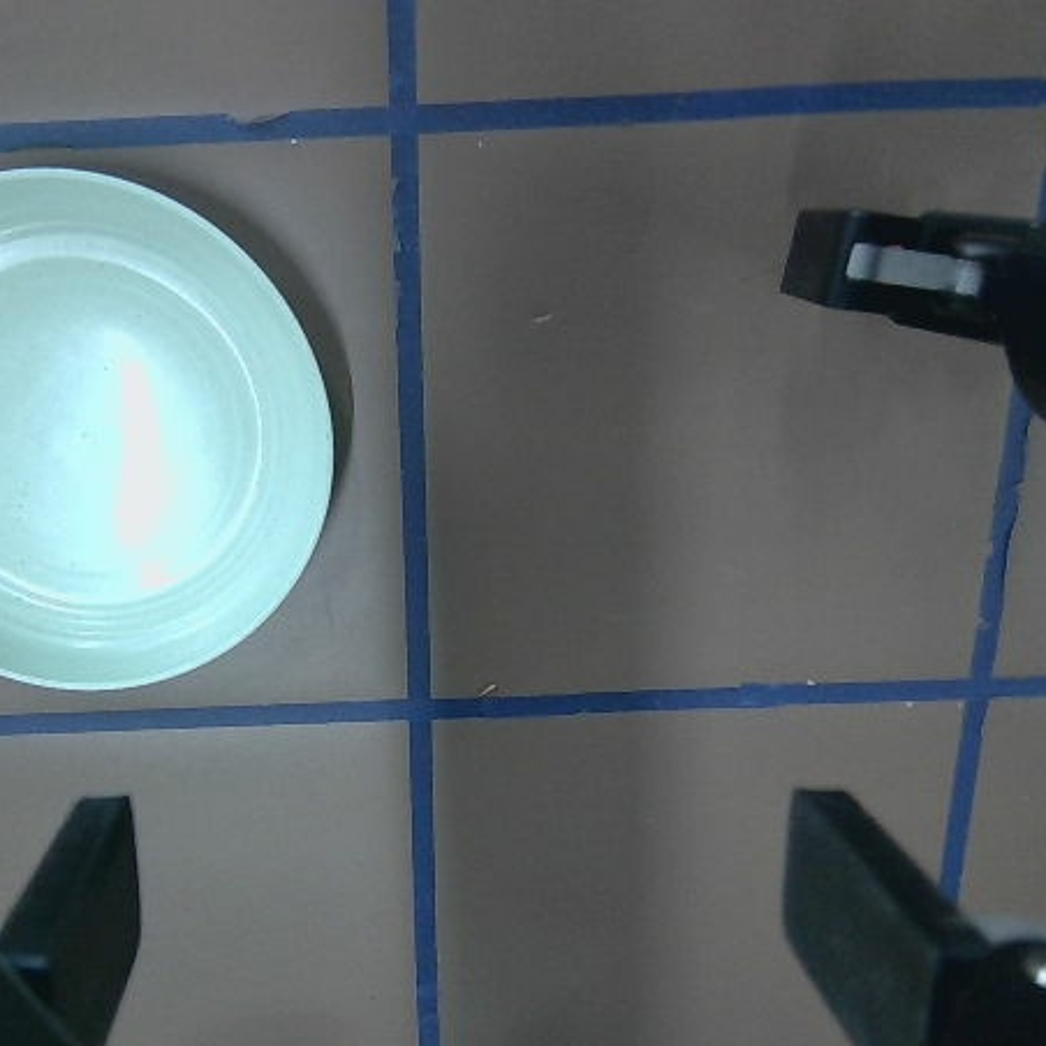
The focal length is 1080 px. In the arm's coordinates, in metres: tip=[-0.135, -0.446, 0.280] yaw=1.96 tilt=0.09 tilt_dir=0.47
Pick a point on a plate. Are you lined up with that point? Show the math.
Plate: at (68, 426)
Where the gripper would land: (420, 438)
Offset right in the image ≈ -0.138 m
Offset up in the image ≈ 0.009 m
Image right, in the arm's axes = (cos(yaw), sin(yaw)) = (cos(1.96), sin(1.96)) = (-0.379, 0.925)
Image up, in the arm's axes = (-sin(yaw), cos(yaw)) = (-0.925, -0.379)
Move = offset right * image right + offset up * image up = -0.138 * (-0.379, 0.925) + 0.009 * (-0.925, -0.379) = (0.044, -0.131) m
Target = tip + move = (-0.135, -0.446) + (0.044, -0.131) = (-0.091, -0.577) m
Distance to move = sqrt(0.044^2 + (-0.131)^2) = 0.138 m
Lined up (within 0.02 m)? 0.138 >= 0.02, so no
